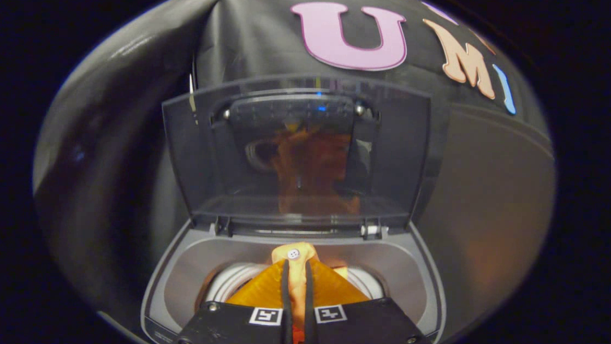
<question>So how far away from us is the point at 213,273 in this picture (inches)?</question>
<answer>8.0 in.</answer>
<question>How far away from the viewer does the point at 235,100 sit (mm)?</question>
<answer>172 mm.</answer>
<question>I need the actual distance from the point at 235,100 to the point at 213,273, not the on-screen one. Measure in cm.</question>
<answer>27.7 cm.</answer>
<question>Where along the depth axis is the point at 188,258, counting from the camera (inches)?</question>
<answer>7.2 in.</answer>
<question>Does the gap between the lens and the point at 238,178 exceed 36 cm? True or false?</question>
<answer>False.</answer>
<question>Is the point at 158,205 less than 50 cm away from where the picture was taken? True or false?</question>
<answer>True.</answer>
